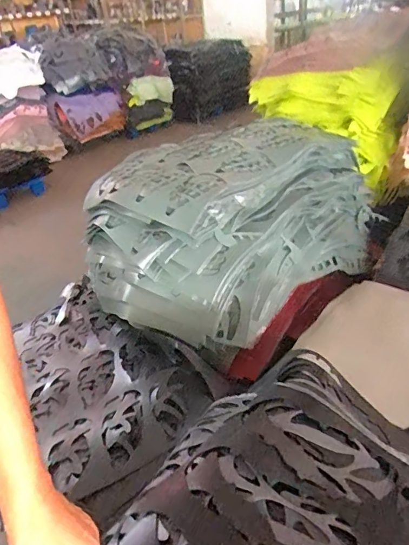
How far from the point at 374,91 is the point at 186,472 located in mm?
1636

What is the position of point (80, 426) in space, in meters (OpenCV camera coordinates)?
(-0.318, 0.396, 1.061)

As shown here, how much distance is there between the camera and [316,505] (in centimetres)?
57.6

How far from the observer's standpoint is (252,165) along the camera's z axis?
119.8 centimetres

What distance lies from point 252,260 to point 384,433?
0.57 m

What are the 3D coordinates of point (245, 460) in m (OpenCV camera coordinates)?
(0.064, 0.290, 0.636)

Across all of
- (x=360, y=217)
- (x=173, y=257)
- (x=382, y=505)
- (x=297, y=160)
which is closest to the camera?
(x=382, y=505)

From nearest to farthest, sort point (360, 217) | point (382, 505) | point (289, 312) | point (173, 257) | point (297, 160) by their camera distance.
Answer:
point (382, 505) < point (173, 257) < point (297, 160) < point (289, 312) < point (360, 217)

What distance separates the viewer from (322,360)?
82.0 cm

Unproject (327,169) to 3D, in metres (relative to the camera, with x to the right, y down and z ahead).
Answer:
(0.402, -0.336, 1.351)

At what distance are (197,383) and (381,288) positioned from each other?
640 mm

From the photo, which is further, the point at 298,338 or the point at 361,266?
the point at 361,266

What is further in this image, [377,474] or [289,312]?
[289,312]

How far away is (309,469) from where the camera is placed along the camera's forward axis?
2.031 ft

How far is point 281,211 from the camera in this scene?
47.56 inches

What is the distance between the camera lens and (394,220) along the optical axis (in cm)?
150.8

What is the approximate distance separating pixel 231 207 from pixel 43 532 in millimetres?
853

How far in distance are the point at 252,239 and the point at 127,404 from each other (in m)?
0.55

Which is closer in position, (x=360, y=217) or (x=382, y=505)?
(x=382, y=505)

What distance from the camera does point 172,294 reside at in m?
1.12

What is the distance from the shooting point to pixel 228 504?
58.4 cm

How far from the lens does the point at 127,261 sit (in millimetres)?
1214

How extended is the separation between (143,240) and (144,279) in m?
0.11
